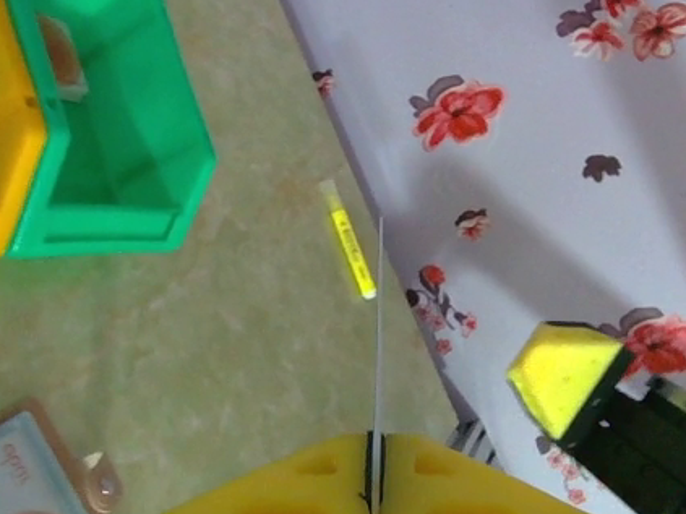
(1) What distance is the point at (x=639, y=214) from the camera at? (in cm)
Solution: 71.4 centimetres
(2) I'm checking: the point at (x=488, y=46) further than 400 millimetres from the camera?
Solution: yes
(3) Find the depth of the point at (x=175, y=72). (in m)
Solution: 0.401 metres
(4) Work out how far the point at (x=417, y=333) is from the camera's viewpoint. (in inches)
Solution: 30.2 inches
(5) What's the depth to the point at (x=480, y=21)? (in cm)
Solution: 74.6 centimetres
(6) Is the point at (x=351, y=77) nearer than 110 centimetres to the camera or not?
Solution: yes
